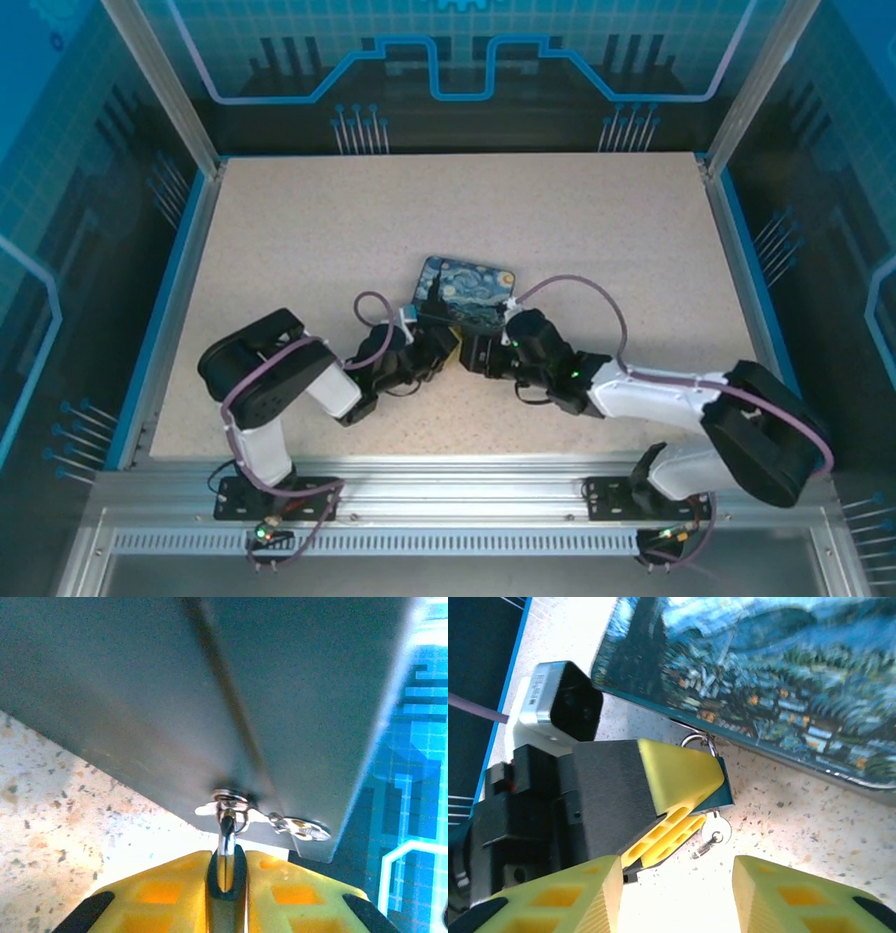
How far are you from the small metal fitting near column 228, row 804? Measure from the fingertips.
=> 2.6 cm
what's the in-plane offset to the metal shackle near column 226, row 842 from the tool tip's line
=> 0.0 cm left, then 1.9 cm up
